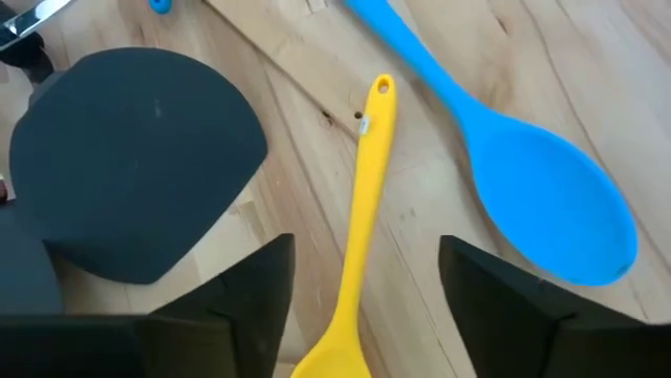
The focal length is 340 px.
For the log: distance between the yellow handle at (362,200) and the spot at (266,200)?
6 centimetres
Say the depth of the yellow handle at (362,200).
17 centimetres
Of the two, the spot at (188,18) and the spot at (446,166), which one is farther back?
The spot at (188,18)
